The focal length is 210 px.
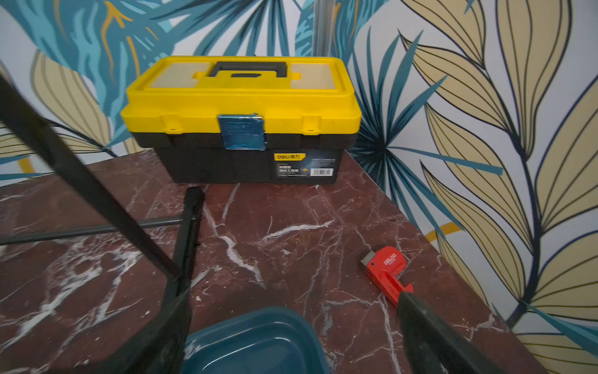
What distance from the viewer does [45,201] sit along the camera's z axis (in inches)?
15.80

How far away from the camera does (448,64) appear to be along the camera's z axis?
284 millimetres

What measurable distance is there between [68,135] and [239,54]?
0.396 m

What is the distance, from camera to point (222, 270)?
1.049 ft

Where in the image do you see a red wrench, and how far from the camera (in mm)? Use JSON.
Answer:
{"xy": [385, 275], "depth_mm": 301}

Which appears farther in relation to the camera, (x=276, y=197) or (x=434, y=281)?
(x=276, y=197)

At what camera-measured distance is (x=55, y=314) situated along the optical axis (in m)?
0.280

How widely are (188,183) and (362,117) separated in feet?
1.306

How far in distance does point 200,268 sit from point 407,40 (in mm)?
460

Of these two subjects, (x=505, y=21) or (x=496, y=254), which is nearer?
(x=505, y=21)

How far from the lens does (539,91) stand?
21.4 centimetres

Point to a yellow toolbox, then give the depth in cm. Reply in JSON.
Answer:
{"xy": [242, 107], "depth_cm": 30.6}

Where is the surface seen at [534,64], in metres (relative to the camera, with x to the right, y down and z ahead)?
(0.244, -0.113, 0.211)

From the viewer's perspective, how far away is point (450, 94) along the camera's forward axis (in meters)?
0.293

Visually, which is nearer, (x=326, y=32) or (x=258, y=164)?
(x=258, y=164)

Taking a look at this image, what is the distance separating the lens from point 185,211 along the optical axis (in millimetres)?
358

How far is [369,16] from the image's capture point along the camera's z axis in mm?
382

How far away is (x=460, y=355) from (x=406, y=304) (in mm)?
27

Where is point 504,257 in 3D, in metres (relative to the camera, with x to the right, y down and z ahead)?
(0.291, 0.095, 0.289)
